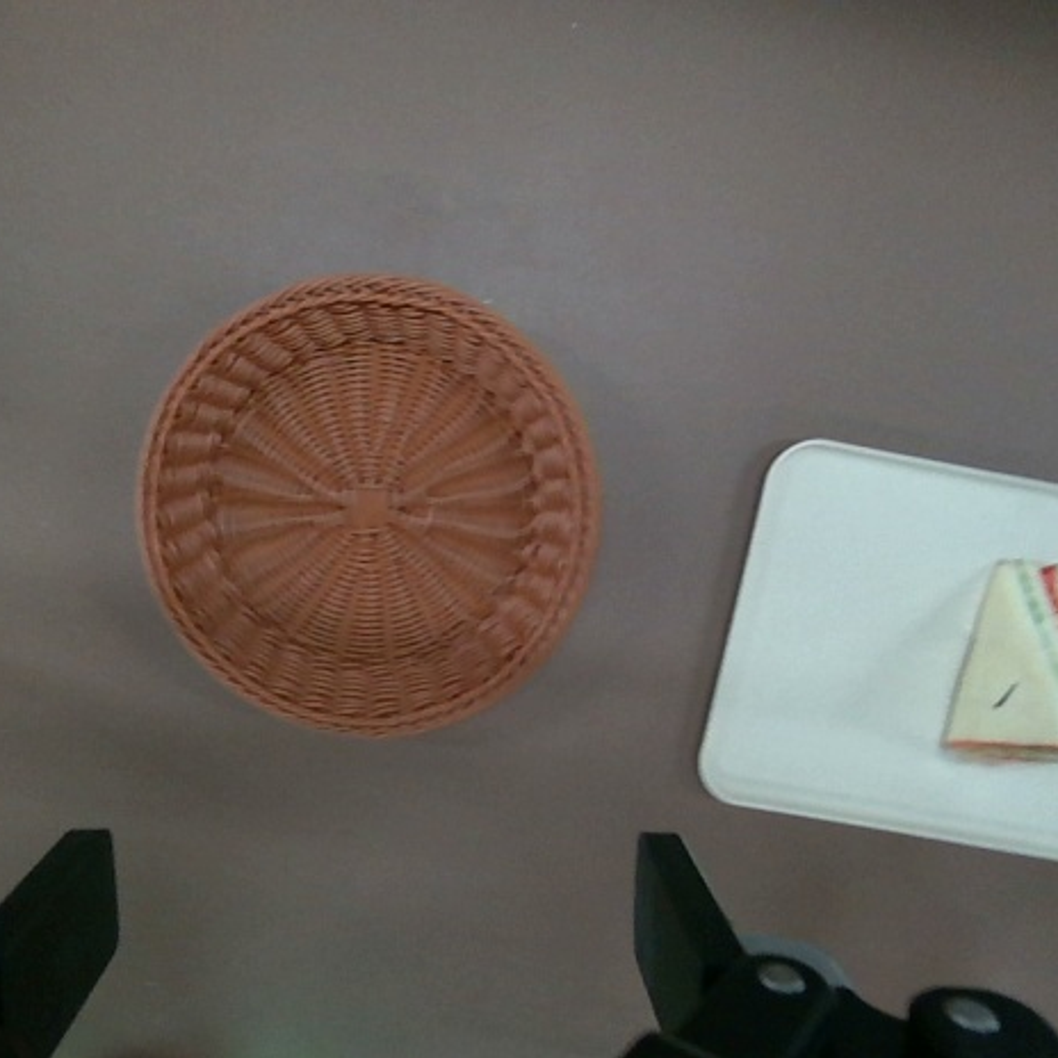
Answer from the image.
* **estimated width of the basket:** 290 mm
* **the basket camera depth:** 603 mm
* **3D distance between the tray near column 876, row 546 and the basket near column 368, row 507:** 355 mm
